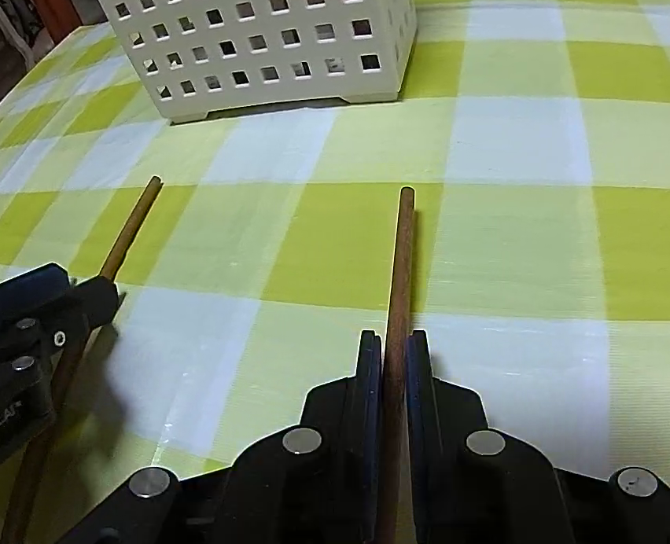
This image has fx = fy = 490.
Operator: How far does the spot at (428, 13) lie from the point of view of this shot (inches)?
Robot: around 10.8 in
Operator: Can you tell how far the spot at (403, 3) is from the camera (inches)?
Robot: around 8.3 in
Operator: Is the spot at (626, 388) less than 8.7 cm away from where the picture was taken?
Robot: no
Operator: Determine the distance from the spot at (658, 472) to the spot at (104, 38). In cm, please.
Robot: around 57.7 cm
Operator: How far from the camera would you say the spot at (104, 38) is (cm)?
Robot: around 44.9 cm
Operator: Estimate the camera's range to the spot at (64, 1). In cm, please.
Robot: around 91.5 cm
